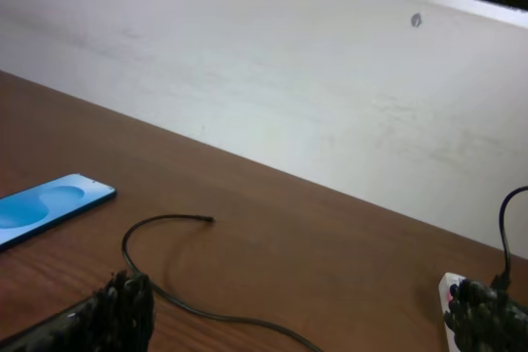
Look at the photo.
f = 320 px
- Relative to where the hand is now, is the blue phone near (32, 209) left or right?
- left
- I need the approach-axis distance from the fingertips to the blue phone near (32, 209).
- around 23.5 cm
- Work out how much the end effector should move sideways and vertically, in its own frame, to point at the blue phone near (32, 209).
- left by 31.4 cm, down by 11.3 cm
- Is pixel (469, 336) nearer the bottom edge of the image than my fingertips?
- yes
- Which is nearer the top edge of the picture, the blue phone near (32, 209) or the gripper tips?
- the blue phone near (32, 209)
